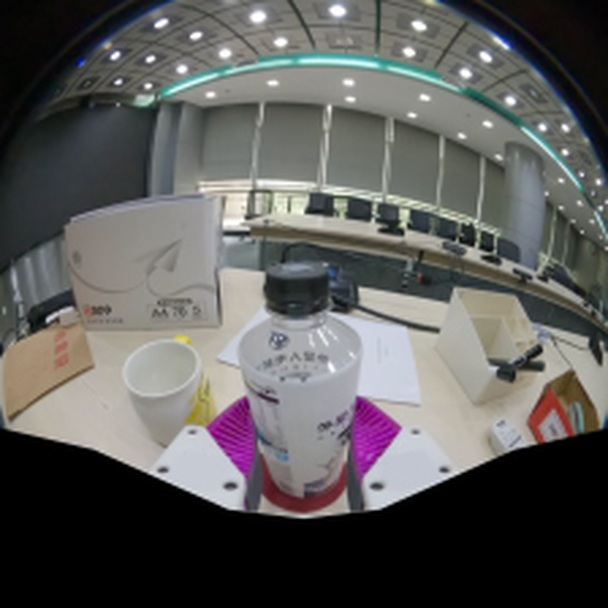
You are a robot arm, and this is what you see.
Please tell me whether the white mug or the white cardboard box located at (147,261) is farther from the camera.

The white cardboard box is the more distant one.

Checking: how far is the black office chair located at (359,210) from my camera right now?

I'd estimate 422.6 centimetres.

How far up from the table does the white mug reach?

Its top is 8.5 centimetres up.

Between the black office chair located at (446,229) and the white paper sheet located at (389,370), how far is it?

About 514.5 centimetres, straight-line.

